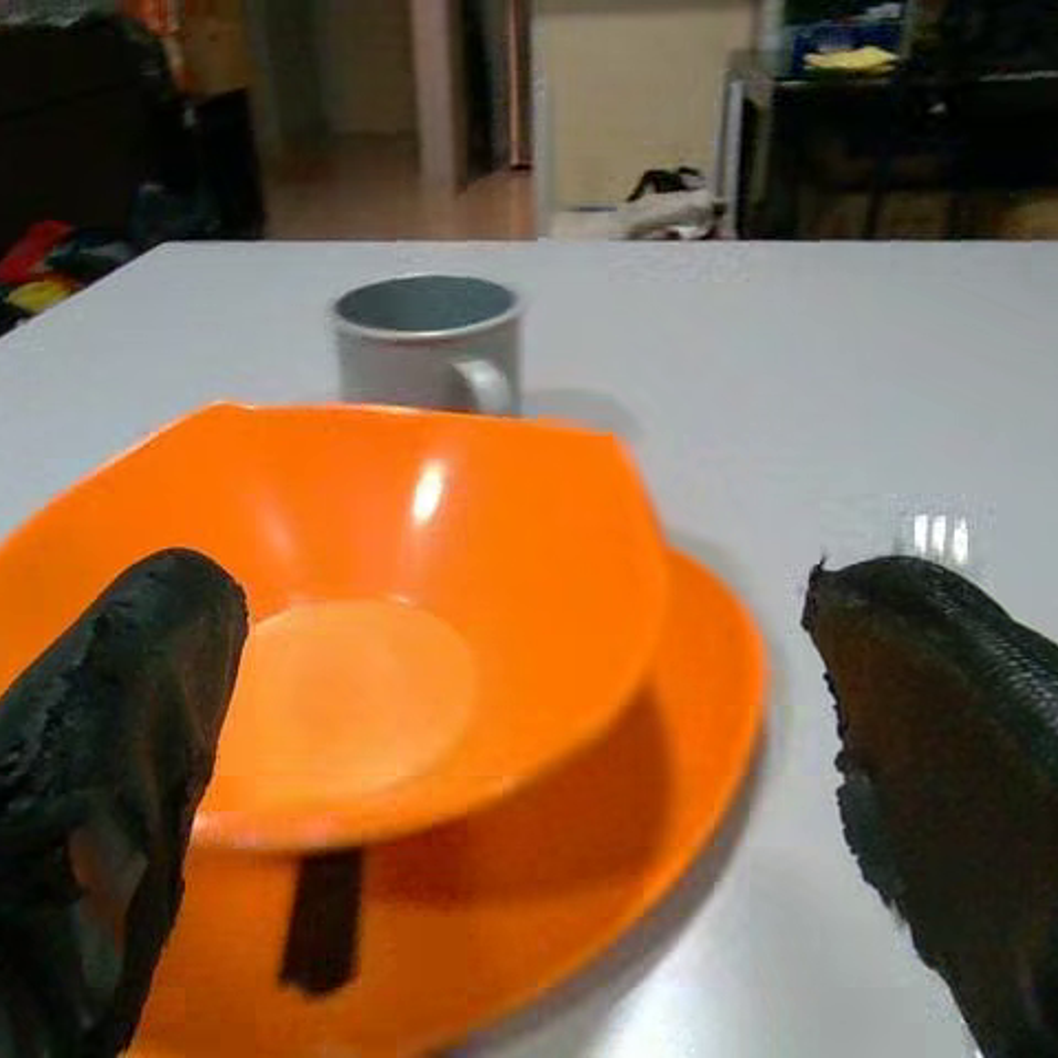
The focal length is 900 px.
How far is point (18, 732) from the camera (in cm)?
6.3
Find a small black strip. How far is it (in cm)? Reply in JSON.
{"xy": [322, 915], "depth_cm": 20.8}
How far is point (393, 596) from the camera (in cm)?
29.8
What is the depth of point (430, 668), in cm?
27.4
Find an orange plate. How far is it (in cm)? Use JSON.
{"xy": [642, 816], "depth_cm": 22.1}
